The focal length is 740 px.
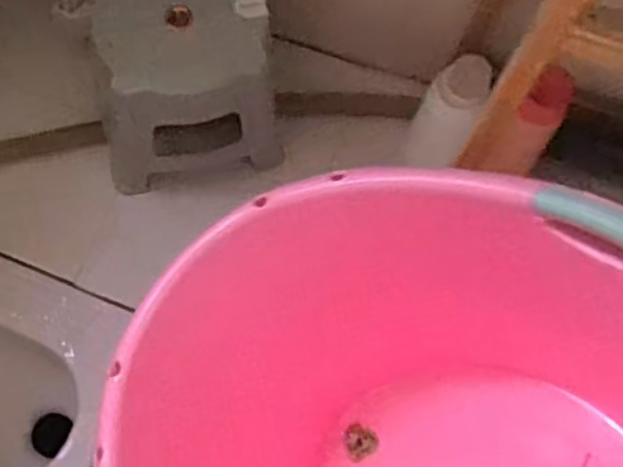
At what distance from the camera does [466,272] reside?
0.95 meters

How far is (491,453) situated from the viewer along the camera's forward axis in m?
0.98

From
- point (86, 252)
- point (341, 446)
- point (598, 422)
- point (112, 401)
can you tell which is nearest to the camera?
point (112, 401)

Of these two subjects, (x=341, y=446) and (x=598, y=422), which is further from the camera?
(x=341, y=446)

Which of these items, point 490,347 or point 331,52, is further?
point 331,52

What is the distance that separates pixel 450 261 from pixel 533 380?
0.590 ft

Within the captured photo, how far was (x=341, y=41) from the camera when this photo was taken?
1.26 meters

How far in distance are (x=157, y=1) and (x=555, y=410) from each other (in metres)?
0.80

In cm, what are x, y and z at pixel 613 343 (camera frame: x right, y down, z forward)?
(34.4, 12.6, 91.7)

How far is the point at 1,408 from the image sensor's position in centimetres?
111.0

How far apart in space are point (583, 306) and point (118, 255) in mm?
663

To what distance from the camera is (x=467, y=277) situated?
37.67 inches

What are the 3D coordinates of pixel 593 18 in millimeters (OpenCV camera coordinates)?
(206, -161, 577)

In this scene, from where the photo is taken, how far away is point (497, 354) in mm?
981

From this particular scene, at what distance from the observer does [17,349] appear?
1.12m

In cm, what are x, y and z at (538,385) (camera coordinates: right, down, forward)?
(27.4, 18.6, 96.3)

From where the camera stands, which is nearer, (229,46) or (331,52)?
(229,46)

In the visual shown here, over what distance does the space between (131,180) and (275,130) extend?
0.24 m

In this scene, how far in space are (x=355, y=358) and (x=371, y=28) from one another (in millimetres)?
563

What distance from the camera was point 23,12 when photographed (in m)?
1.22

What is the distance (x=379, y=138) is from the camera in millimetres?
1150

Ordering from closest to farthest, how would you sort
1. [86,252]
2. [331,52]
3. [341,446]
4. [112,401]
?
1. [112,401]
2. [341,446]
3. [86,252]
4. [331,52]

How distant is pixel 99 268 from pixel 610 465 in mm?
739
